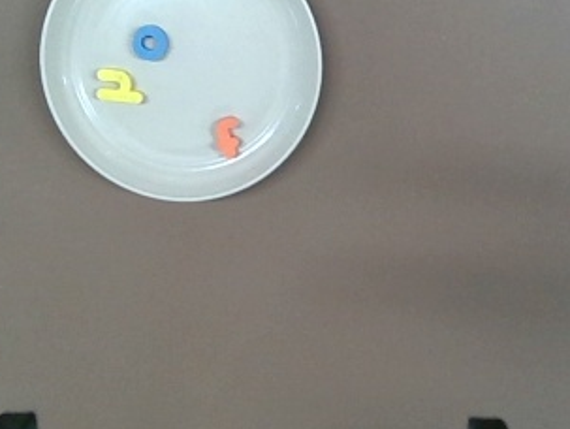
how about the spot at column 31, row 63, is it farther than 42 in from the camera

no

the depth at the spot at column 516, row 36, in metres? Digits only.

0.535

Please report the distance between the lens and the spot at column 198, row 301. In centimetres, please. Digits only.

59.8

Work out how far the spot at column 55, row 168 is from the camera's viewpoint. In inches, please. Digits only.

22.1

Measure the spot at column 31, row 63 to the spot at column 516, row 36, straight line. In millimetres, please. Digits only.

362

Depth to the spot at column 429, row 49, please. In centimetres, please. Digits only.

53.7

